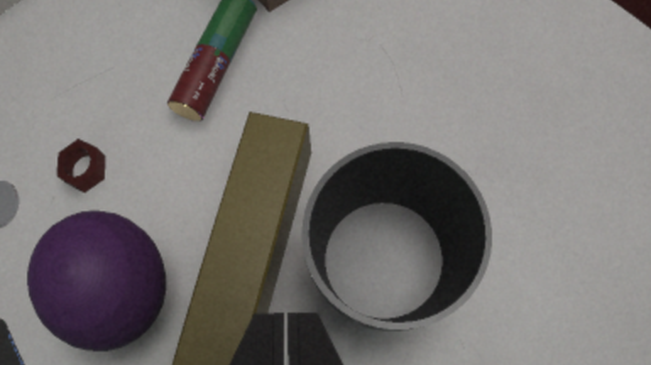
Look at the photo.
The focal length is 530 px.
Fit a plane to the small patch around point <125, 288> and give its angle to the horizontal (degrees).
About 49°.
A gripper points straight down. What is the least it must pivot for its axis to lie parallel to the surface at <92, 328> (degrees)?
About 39°.
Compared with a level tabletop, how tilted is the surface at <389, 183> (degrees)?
About 83°.
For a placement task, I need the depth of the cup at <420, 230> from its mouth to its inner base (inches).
About 1.5 inches.
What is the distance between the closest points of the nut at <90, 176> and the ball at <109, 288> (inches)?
About 0.8 inches.
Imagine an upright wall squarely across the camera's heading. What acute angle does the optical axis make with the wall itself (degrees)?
About 19°.
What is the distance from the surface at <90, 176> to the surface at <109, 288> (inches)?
About 2.3 inches.
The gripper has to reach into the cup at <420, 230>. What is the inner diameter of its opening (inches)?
About 1.7 inches.
